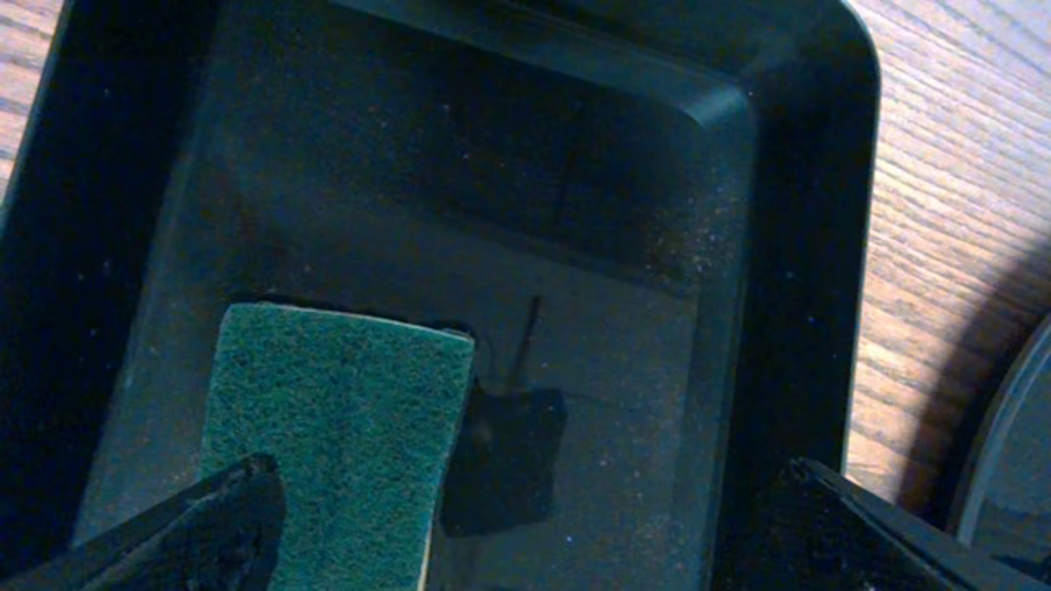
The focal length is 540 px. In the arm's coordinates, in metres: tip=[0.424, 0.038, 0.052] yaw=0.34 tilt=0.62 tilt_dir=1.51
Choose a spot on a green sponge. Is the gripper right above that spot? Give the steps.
Green sponge: pixel (337, 394)
Going straight down, the gripper lands at: (469, 437)
Offset right in the picture ≈ -0.034 m
Offset up in the picture ≈ 0.014 m
Picture right, in the arm's axes = (cos(yaw), sin(yaw)) = (cos(0.34), sin(0.34)) = (0.943, 0.333)
Picture up, in the arm's axes = (-sin(yaw), cos(yaw)) = (-0.333, 0.943)
Move = offset right × picture right + offset up × picture up = -0.034 × (0.943, 0.333) + 0.014 × (-0.333, 0.943) = (-0.037, 0.002) m
Target = tip + move = (0.424, 0.038) + (-0.037, 0.002) = (0.387, 0.040) m
Length of the move = √((-0.037)² + 0.002²) = 0.037 m
Lined up (within 0.02 m)? 0.037 ≥ 0.02, so no
